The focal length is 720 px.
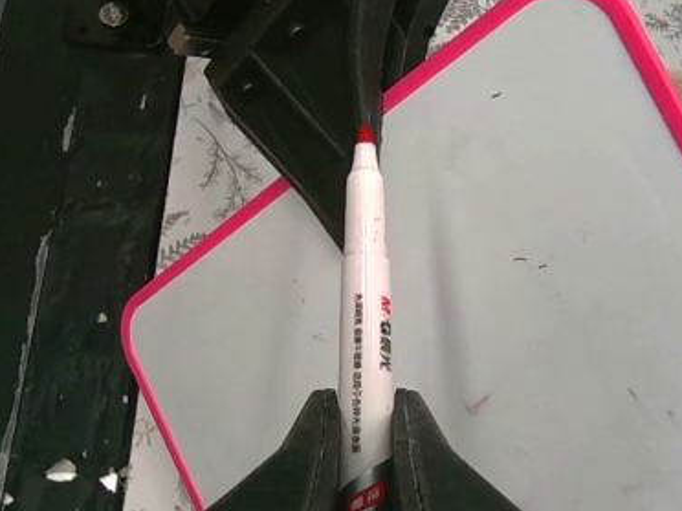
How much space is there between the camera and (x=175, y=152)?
47.4cm

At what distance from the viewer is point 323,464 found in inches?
4.04

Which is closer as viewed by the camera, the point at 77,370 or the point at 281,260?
the point at 281,260

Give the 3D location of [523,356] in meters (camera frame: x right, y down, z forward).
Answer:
(0.060, 0.033, 0.233)

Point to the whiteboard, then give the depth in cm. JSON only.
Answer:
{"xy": [580, 325], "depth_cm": 22.0}

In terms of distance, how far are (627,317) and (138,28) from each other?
1.335 ft

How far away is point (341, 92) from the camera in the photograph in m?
0.251

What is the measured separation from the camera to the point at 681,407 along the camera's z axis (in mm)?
205

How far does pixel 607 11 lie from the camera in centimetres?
20.4

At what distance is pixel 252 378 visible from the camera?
312 mm

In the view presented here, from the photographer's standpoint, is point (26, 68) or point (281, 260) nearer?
point (281, 260)

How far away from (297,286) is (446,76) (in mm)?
102

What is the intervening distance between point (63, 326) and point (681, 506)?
35.1 centimetres

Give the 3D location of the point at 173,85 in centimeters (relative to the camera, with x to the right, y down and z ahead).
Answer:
(-11.1, -11.3, 49.7)

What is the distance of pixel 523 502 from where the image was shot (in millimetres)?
237

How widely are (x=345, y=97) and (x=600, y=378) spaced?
0.125 metres

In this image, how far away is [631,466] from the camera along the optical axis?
8.47 inches

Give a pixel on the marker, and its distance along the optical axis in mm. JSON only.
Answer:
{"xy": [363, 306], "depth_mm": 134}

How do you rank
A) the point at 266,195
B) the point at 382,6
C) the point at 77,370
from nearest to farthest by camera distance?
the point at 382,6, the point at 266,195, the point at 77,370
